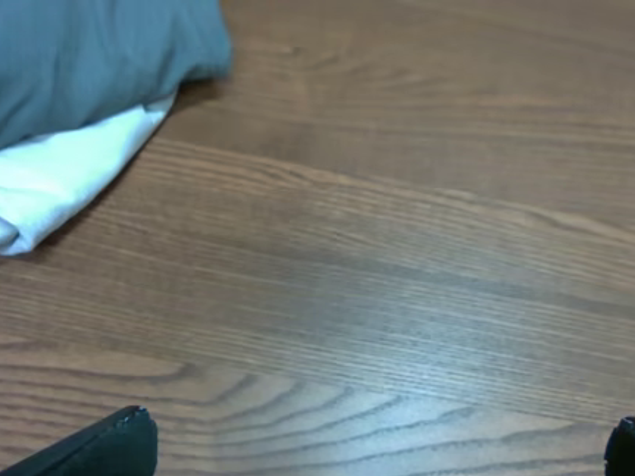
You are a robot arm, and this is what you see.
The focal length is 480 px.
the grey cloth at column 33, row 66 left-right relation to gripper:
left
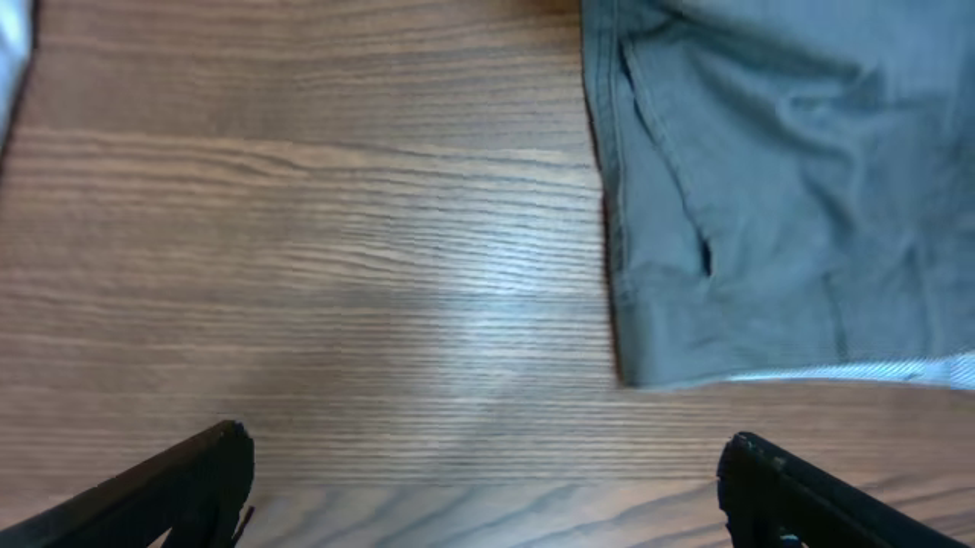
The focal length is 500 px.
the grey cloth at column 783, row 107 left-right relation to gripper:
right
